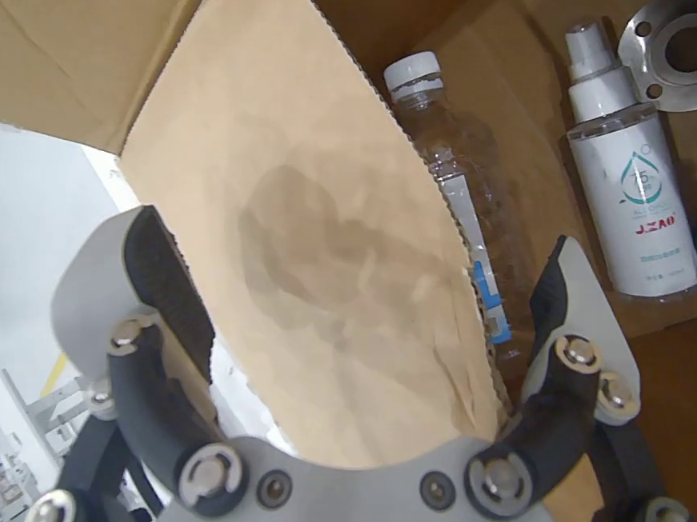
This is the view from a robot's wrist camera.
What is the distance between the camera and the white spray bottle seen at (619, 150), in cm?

around 17.2 cm

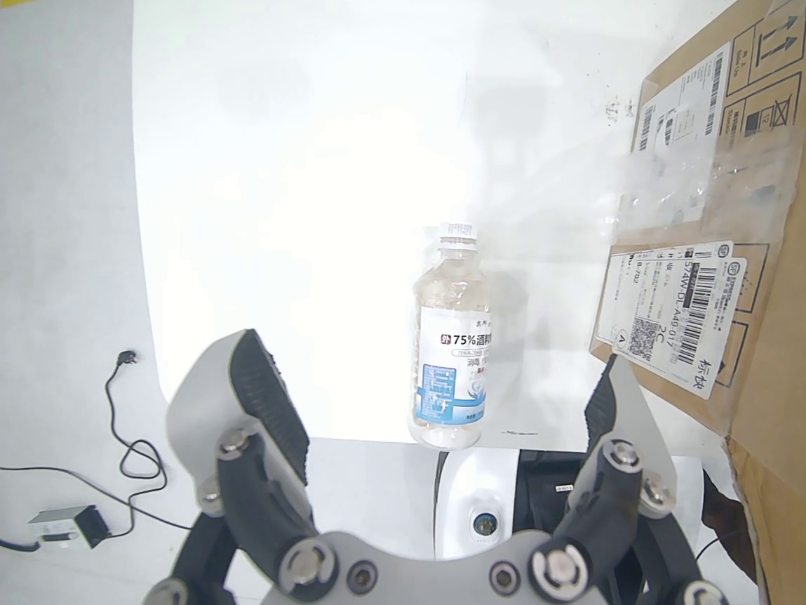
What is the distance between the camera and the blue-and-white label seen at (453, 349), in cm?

around 24.7 cm

